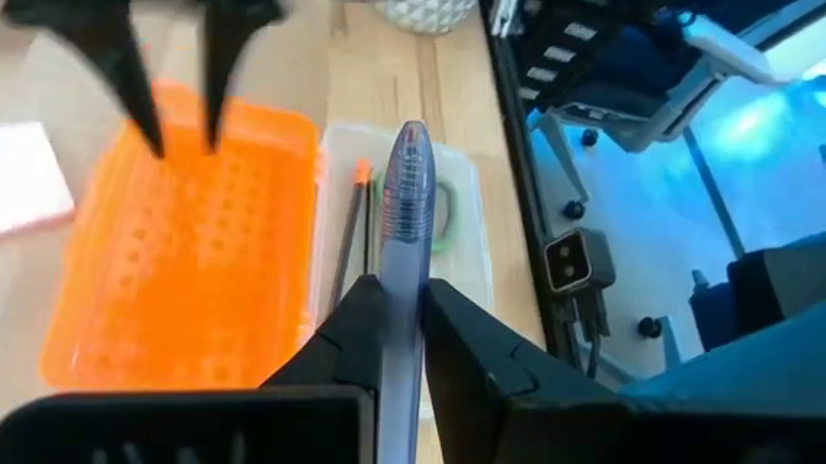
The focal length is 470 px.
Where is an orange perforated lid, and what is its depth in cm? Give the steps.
Location: (181, 314)
Edge pixels: (75, 226), (307, 280)
Apparent span = √((307 − 75)² + (280 − 226)²) = 238 px
Real span ≈ 15.7 cm
Depth = focal length × real span / apparent span = 470 × 15.7 / 238 = 31.0 cm
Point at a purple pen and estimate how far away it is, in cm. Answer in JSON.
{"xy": [407, 210], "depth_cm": 9.7}
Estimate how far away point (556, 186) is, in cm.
167.0
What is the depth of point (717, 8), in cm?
115.5
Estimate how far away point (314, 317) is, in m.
0.321
